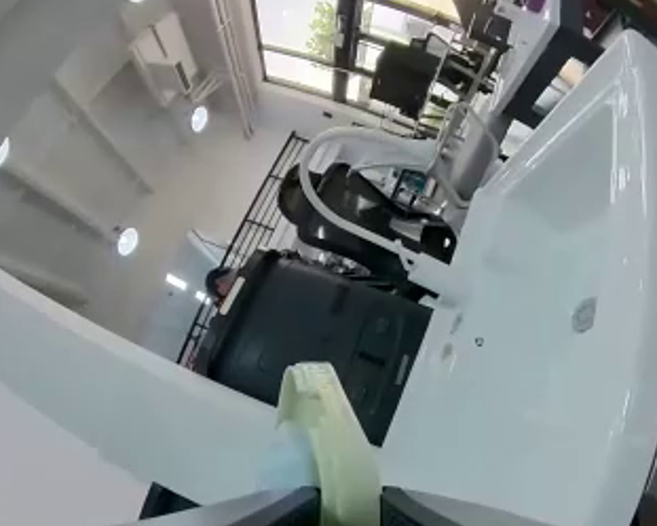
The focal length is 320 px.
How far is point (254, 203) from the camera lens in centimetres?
627.7

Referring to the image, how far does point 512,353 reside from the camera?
47.5 cm

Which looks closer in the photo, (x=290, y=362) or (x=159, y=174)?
(x=290, y=362)

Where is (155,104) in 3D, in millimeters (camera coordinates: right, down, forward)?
(-3153, -3014, 5514)

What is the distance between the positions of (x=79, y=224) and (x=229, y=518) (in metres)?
6.81

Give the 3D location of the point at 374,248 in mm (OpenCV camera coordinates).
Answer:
(207, -70, 1445)

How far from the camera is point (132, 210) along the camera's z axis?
6027mm

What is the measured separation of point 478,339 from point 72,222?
6.61 m

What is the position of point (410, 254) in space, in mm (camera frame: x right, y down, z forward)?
(145, -18, 563)

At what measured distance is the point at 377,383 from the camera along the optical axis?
2.878ft

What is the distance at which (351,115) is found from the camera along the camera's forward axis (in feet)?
21.05

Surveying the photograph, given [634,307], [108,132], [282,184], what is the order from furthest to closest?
[108,132] → [282,184] → [634,307]

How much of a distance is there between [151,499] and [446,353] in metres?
0.95

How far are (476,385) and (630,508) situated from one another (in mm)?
332

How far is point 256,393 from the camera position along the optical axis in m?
0.85

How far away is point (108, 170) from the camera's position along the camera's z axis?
5164mm

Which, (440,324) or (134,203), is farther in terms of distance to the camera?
(134,203)

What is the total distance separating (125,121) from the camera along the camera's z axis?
5053mm

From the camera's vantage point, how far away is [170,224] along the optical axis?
239.61 inches

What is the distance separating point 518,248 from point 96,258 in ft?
22.74

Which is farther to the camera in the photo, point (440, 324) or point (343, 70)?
point (343, 70)

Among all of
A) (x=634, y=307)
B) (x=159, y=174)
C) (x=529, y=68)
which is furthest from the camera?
(x=159, y=174)

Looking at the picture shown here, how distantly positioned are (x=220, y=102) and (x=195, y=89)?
26.23 inches
